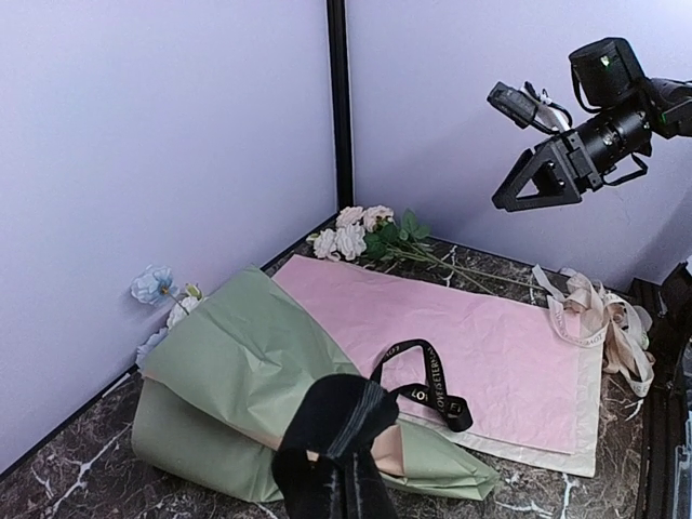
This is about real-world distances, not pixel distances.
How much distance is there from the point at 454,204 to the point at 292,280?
0.409m

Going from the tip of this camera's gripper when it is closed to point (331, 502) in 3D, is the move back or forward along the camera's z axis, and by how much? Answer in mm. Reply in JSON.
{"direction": "back", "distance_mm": 26}

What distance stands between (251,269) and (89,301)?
0.820 ft

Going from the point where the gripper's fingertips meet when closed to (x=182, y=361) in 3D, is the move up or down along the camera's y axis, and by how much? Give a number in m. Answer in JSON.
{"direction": "down", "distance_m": 0.036}

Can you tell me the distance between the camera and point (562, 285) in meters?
0.620

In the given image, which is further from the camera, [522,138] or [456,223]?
[456,223]

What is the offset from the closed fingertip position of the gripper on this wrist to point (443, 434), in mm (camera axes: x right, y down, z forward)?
(126, 154, 308)

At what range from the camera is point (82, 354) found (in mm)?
454

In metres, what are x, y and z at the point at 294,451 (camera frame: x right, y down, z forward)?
(-0.010, 0.046, 0.081)

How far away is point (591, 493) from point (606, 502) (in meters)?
0.023

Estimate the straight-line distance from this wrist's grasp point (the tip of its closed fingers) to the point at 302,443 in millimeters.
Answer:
18

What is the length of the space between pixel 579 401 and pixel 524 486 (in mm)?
151

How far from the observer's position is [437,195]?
2.715ft

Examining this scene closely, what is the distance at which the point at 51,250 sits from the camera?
387 mm

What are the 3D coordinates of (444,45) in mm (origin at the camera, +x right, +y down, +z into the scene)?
(217, -431, 637)

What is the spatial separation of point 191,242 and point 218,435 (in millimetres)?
355

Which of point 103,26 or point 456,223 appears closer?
point 103,26

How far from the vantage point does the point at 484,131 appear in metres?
0.687

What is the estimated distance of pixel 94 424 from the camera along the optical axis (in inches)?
16.41

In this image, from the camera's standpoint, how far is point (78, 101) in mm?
364

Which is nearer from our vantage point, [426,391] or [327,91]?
[426,391]

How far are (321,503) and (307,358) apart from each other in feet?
1.190

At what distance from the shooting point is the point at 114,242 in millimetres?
470

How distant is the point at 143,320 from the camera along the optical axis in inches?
21.36

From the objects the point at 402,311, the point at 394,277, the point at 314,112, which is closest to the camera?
the point at 402,311

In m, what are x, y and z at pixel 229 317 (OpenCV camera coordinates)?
(-0.119, 0.062, 0.398)

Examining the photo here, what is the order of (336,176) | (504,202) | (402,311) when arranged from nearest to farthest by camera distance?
(504,202)
(402,311)
(336,176)
